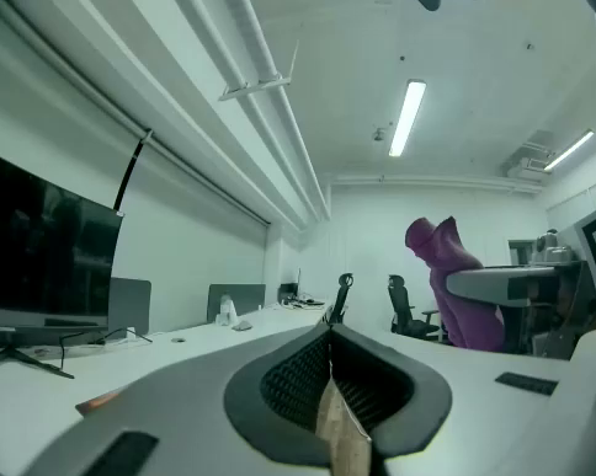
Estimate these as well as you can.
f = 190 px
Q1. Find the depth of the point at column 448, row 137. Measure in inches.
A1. 83.0 inches

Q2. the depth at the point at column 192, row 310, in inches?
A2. 49.2 inches

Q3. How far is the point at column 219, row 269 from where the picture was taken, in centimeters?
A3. 157.3 centimeters

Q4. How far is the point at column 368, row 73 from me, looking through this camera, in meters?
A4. 1.559 meters

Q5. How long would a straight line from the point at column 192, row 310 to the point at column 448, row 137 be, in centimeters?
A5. 384.6 centimeters

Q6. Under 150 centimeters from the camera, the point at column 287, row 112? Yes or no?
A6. yes

